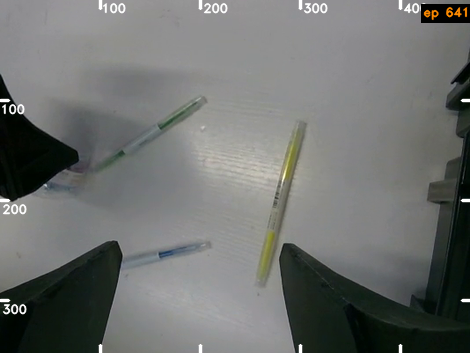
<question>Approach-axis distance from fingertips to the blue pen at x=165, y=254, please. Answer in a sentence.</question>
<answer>The remaining forward travel before the fingers are even with the blue pen at x=165, y=254 is 108mm.</answer>
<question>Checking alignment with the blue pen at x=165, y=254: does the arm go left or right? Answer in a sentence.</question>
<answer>Relative to the gripper, the blue pen at x=165, y=254 is on the left.</answer>
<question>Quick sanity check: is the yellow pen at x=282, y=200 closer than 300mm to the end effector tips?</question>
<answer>Yes</answer>
